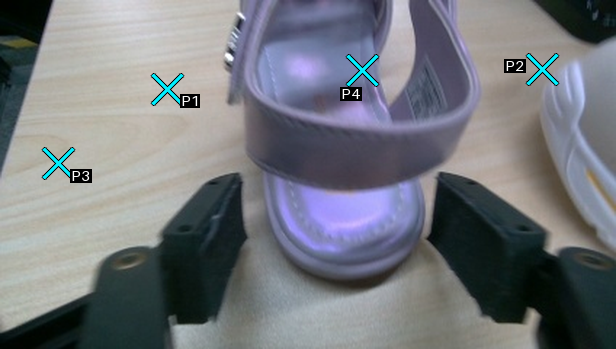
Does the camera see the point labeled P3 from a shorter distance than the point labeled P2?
yes
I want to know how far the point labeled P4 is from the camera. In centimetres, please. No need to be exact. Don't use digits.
thirteen centimetres
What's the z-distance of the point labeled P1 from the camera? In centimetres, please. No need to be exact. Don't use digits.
fifteen centimetres
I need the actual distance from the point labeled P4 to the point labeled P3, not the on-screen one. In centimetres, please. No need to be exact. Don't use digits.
thirteen centimetres
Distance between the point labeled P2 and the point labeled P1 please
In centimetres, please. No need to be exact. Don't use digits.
nineteen centimetres
